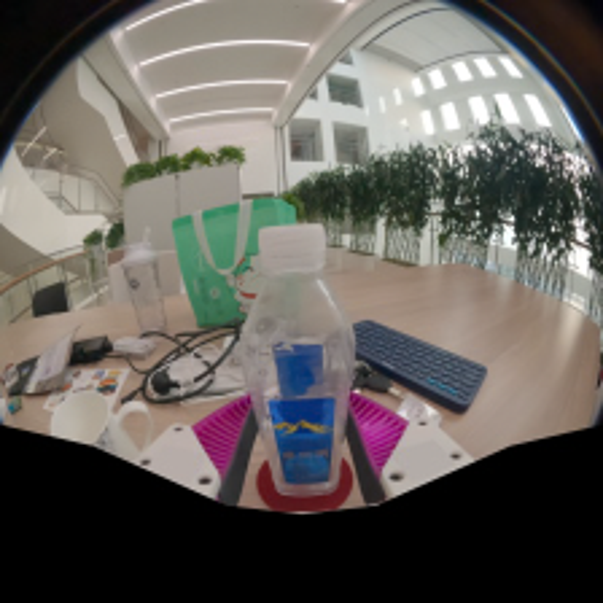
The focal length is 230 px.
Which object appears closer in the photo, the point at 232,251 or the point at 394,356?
the point at 394,356

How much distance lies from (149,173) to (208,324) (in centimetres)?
280.1

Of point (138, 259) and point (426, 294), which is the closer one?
point (138, 259)

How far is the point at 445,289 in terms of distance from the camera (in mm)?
623

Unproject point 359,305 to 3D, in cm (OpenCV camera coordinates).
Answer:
(13.1, 1.2, 53.7)

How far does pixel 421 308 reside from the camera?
1.637 feet

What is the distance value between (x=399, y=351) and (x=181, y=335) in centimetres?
39.2

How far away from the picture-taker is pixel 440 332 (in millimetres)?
382

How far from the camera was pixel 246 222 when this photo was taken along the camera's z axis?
1.381 feet

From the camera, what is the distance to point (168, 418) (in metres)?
0.217

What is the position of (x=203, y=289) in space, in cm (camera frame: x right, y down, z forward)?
(-20.4, -2.2, 45.1)

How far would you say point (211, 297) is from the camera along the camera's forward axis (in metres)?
0.457

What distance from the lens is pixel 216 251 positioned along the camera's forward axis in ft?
1.405

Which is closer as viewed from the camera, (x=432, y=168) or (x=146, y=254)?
(x=146, y=254)

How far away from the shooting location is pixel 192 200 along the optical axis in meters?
2.266

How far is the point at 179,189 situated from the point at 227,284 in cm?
247.4

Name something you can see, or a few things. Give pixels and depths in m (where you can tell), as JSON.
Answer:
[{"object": "black keyboard", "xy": [418, 359], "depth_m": 0.293}, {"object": "wooden table", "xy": [512, 337]}, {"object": "round red coaster", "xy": [300, 502]}, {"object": "green bag", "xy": [230, 257], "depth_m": 0.433}, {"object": "clear plastic water bottle", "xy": [302, 351]}]

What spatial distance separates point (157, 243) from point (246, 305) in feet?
8.203
